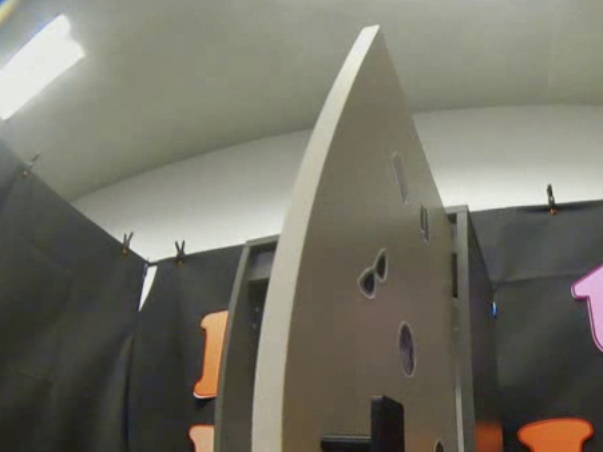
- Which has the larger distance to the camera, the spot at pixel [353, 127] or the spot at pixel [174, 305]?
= spot at pixel [174, 305]
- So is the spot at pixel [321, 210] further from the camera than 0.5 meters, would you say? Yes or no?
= No.
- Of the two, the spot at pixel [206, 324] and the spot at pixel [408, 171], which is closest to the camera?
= spot at pixel [408, 171]
